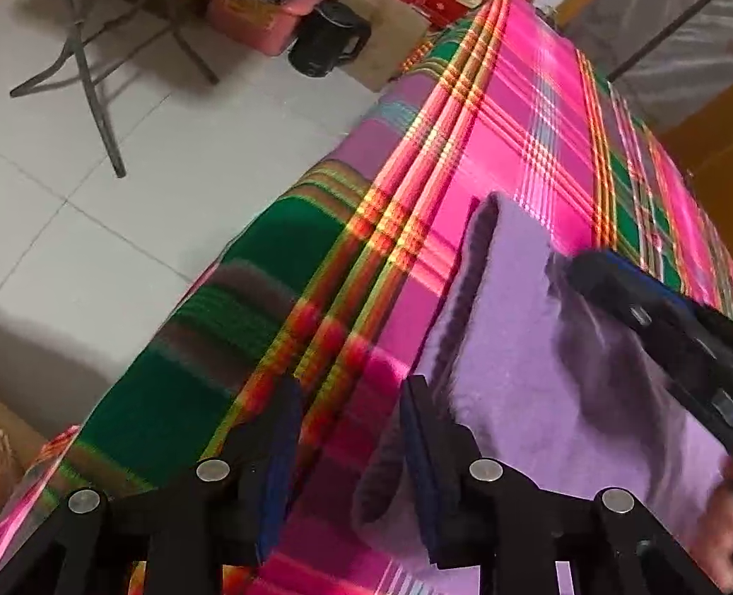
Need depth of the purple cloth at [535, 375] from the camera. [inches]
6.6 inches
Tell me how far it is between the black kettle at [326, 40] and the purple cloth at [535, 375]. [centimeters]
122.6 centimeters
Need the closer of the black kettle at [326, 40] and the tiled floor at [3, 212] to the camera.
the tiled floor
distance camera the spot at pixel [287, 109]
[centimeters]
111.6 centimeters
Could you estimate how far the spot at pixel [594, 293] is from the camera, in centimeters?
15.3 centimeters
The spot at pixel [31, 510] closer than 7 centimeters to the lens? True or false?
false
